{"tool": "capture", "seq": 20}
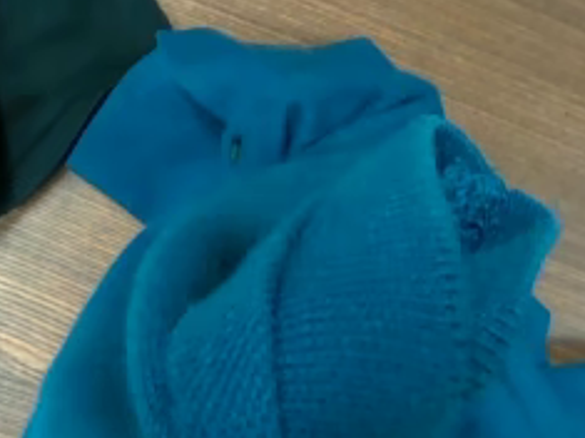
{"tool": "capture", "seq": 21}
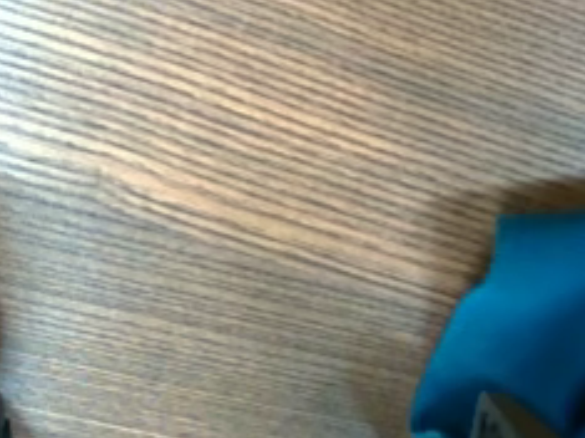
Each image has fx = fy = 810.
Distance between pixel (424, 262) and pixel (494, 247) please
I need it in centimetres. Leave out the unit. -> 1.8
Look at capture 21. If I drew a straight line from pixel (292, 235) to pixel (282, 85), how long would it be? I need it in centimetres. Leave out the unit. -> 3.7
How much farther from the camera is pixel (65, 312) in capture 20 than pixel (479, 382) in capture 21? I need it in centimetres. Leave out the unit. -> 15.8
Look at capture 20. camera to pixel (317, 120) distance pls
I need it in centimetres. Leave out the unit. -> 37.4
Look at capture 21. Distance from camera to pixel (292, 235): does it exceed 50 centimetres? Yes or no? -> no
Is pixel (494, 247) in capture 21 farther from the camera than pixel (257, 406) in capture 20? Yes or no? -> yes
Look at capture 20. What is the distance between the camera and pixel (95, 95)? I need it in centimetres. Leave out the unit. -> 38.1
